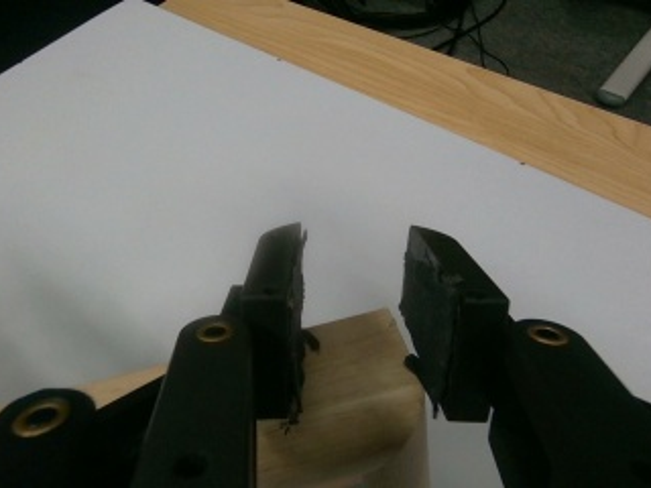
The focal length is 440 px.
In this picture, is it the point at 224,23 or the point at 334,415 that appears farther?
the point at 224,23

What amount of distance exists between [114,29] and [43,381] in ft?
1.08

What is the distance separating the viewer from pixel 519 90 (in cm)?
33.1

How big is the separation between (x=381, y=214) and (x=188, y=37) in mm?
256

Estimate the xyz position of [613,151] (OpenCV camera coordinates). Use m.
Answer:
(0.186, -0.060, 0.290)

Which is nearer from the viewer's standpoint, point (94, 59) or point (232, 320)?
point (232, 320)

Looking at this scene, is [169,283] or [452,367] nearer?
[452,367]

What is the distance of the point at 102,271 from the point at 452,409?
22.9 cm

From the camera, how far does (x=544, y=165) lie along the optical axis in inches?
11.39

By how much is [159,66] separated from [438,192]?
0.838ft

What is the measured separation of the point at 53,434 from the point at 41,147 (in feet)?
1.08

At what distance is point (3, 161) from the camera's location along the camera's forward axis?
0.31 meters

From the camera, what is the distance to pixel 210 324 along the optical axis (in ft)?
0.24

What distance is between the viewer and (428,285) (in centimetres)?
8.9

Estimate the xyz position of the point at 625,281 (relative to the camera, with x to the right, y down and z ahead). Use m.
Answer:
(0.146, 0.018, 0.219)

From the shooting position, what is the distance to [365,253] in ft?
0.79

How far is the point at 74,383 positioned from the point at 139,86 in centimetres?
23.7

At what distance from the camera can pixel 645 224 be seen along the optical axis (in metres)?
0.24

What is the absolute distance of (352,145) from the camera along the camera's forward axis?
28.8cm

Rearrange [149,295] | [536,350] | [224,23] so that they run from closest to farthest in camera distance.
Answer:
[536,350] < [149,295] < [224,23]

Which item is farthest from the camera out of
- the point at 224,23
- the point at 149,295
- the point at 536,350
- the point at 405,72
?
the point at 224,23

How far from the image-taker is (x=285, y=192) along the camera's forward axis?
27.1cm

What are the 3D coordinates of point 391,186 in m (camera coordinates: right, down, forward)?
(0.039, -0.035, 0.266)
